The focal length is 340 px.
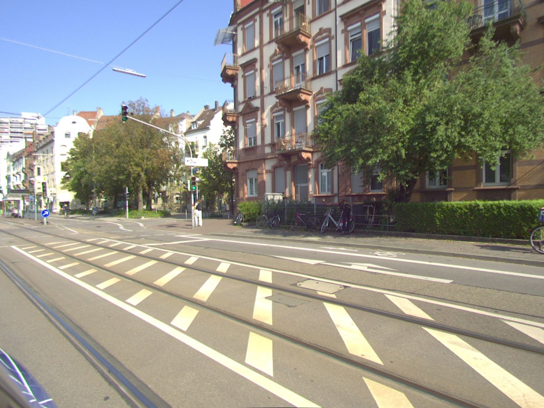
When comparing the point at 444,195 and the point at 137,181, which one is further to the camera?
the point at 137,181

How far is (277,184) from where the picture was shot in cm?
2437

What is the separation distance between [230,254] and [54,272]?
4.34m

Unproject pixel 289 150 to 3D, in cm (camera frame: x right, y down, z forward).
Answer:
(116, -331, 2158)

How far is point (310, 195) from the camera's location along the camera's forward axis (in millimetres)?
21809

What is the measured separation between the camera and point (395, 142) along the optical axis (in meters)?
12.1

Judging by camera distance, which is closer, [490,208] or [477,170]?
[490,208]

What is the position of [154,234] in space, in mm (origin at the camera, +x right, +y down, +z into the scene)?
(-6416, 1607, 18980)

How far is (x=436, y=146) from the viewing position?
10126mm

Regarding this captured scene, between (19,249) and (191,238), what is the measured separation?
6.33m

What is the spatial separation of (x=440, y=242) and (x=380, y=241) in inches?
73.7

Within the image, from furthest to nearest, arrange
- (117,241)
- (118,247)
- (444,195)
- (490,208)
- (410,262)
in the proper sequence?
(444,195), (117,241), (118,247), (490,208), (410,262)

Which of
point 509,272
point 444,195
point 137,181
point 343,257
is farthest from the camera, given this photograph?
point 137,181

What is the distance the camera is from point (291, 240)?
42.6 feet

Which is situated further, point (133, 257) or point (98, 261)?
point (133, 257)

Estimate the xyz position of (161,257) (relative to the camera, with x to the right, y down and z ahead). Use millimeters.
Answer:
(-3126, 1494, 9810)

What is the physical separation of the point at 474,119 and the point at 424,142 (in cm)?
168

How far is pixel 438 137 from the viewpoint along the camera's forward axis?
9658mm

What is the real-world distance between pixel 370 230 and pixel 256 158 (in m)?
13.6

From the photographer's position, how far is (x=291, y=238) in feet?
43.5

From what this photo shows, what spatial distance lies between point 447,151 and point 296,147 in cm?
1338

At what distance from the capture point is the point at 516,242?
30.8 feet

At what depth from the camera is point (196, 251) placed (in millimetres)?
11092
